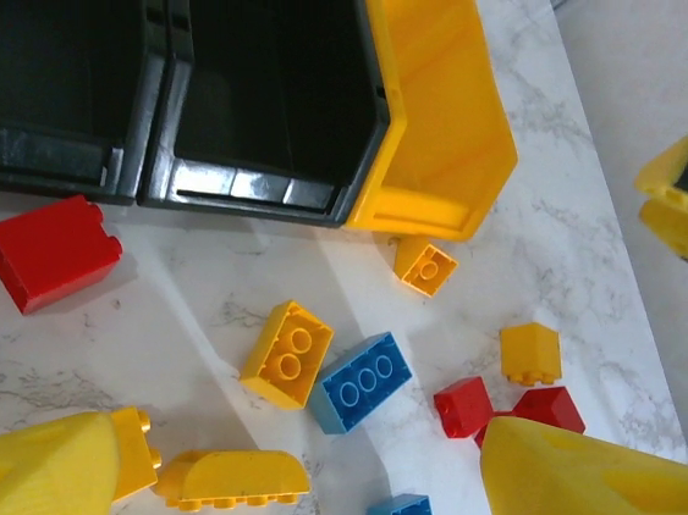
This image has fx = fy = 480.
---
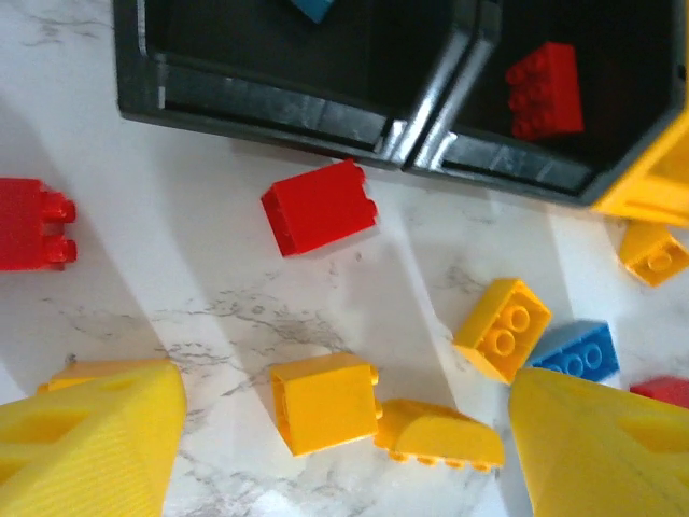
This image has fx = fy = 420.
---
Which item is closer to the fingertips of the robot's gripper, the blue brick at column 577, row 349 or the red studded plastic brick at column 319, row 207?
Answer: The red studded plastic brick
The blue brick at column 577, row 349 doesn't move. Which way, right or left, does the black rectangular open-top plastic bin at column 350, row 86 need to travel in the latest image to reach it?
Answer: Right
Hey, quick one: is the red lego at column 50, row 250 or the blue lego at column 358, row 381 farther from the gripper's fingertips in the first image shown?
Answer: The blue lego
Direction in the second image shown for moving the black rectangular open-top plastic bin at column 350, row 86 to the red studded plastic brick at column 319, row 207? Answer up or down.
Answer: Down
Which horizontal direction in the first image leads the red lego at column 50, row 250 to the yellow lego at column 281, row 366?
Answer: Right
